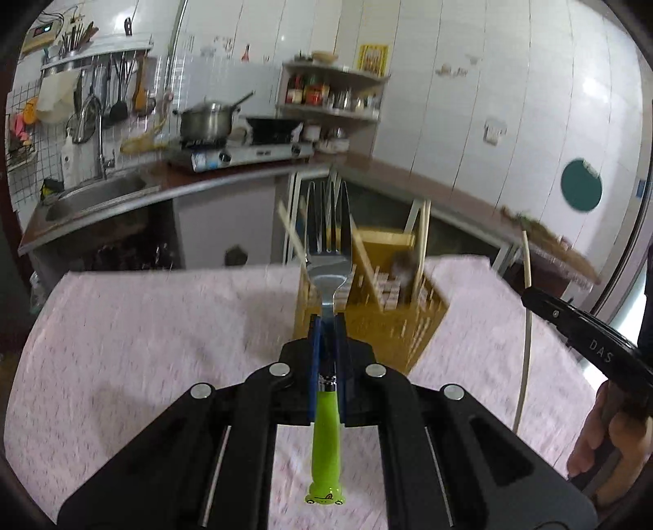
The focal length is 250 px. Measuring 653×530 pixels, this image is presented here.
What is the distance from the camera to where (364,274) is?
0.28m

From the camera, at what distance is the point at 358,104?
149.2cm

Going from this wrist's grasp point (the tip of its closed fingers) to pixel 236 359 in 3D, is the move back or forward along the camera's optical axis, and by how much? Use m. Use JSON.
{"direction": "forward", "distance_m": 0.151}

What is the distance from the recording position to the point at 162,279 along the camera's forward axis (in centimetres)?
37.2

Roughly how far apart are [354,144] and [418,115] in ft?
1.87

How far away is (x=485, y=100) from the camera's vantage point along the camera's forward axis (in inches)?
44.60

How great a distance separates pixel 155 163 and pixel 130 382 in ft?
3.85

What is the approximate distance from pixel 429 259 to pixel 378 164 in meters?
1.22

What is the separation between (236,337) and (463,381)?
1.074ft

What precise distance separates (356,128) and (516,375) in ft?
6.27

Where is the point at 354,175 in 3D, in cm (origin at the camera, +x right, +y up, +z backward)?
(15.6, 46.5, -132.0)

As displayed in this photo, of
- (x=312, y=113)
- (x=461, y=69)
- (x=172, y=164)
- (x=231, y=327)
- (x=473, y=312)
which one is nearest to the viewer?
(x=231, y=327)

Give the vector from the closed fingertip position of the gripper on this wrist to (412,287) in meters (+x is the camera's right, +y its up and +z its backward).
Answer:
(0.106, 0.002, -0.164)

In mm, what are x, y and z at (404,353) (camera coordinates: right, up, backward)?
(92, -109, -272)

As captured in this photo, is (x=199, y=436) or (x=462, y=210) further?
(x=462, y=210)

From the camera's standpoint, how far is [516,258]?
960mm

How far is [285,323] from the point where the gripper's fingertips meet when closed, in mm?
231

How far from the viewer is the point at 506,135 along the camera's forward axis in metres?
1.15

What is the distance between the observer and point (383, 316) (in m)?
0.23

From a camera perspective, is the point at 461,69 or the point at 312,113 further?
the point at 312,113

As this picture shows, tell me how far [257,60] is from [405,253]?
1.64 meters

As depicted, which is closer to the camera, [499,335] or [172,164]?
[499,335]

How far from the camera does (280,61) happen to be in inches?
51.65

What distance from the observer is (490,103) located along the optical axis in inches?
44.08

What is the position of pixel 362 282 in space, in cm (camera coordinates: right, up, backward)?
(4.1, -2.6, -28.7)

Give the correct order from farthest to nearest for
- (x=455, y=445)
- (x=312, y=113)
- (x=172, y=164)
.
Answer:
1. (x=312, y=113)
2. (x=172, y=164)
3. (x=455, y=445)

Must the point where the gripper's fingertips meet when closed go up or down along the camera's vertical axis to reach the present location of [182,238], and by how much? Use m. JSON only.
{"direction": "up", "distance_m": 0.119}
